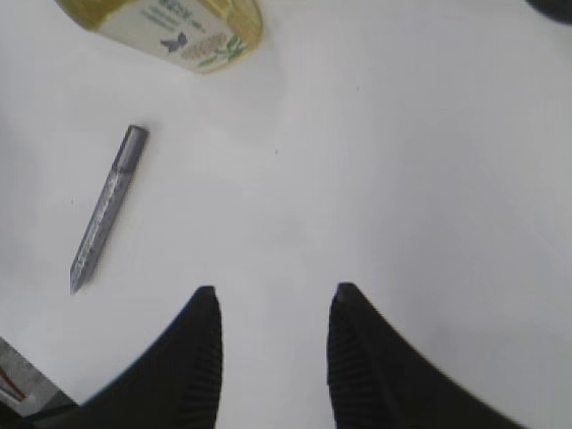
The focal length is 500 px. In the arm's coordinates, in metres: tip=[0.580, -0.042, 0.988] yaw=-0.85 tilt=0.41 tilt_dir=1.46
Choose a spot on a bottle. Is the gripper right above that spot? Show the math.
Bottle: pixel (168, 11)
Where the gripper would land: (355, 196)
Error right in the image ≈ -0.075 m
Error up in the image ≈ 0.093 m
Image right, in the arm's axes = (cos(yaw), sin(yaw)) = (cos(-0.85), sin(-0.85)) = (0.660, -0.751)
Image up, in the arm's axes = (-sin(yaw), cos(yaw)) = (0.751, 0.660)
Move = error right × image right + error up × image up = -0.075 × (0.660, -0.751) + 0.093 × (0.751, 0.660) = (0.020, 0.118) m
Goal = tip + move = (0.580, -0.042) + (0.020, 0.118) = (0.600, 0.076) m
Distance to move = √(0.020² + 0.118²) = 0.120 m
Lined up (within 0.02 m)? 0.120 ≥ 0.02, so no
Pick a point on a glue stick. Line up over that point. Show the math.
Glue stick: pixel (107, 208)
Where the gripper would land: (355, 196)
Error right in the image ≈ -0.170 m
Error up in the image ≈ -0.013 m
Image right, in the arm's axes = (cos(yaw), sin(yaw)) = (cos(-0.85), sin(-0.85)) = (0.660, -0.751)
Image up, in the arm's axes = (-sin(yaw), cos(yaw)) = (0.751, 0.660)
Move = error right × image right + error up × image up = -0.170 × (0.660, -0.751) + (-0.013) × (0.751, 0.660) = (-0.122, 0.119) m
Goal = tip + move = (0.580, -0.042) + (-0.122, 0.119) = (0.458, 0.077) m
Distance to move = √((-0.122)² + 0.119²) = 0.170 m
Lined up before moving (within 0.02 m)? 0.170 ≥ 0.02, so no
